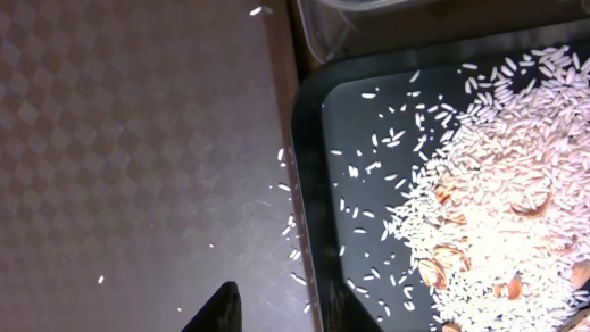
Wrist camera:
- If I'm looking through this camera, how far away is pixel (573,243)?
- I'd say 183 millimetres.
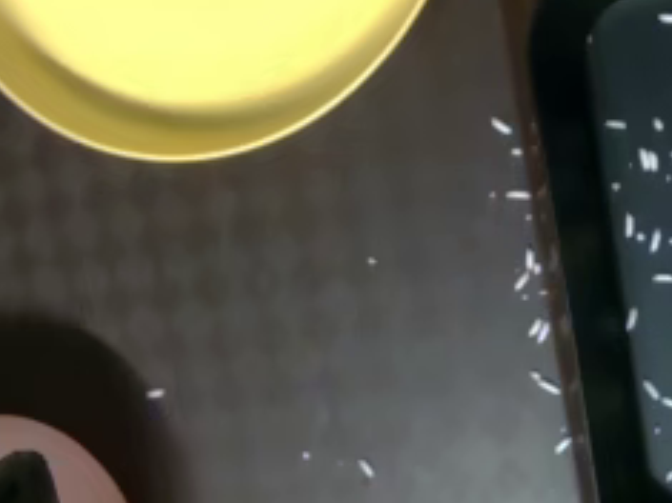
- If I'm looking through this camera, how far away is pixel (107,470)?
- I'd say 335 millimetres.
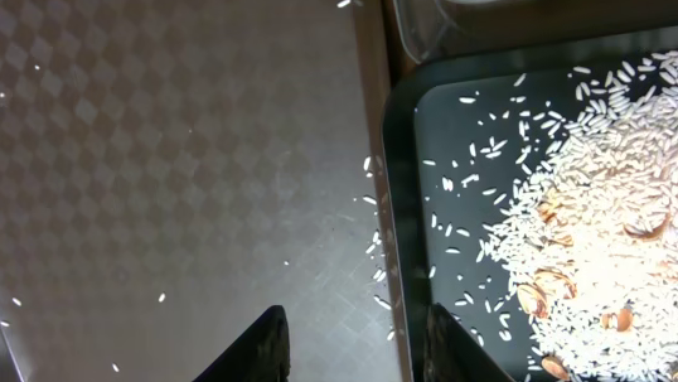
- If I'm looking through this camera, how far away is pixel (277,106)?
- I'd say 200 millimetres.
